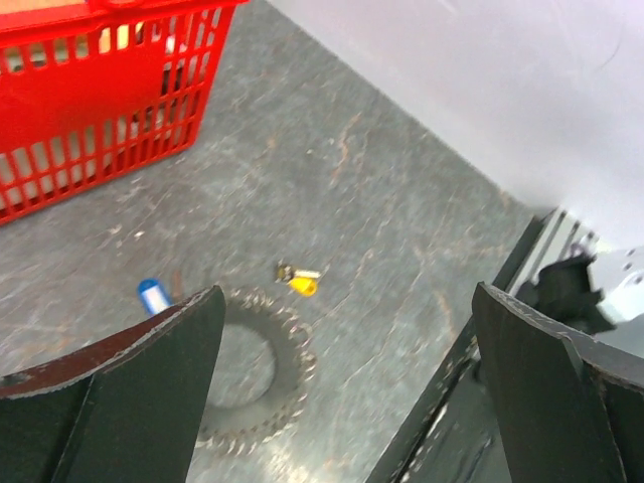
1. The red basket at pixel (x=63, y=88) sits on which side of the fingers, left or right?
left
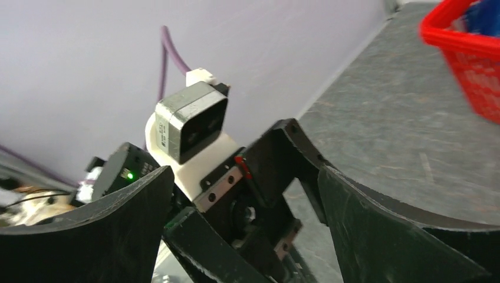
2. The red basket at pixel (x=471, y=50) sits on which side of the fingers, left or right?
right
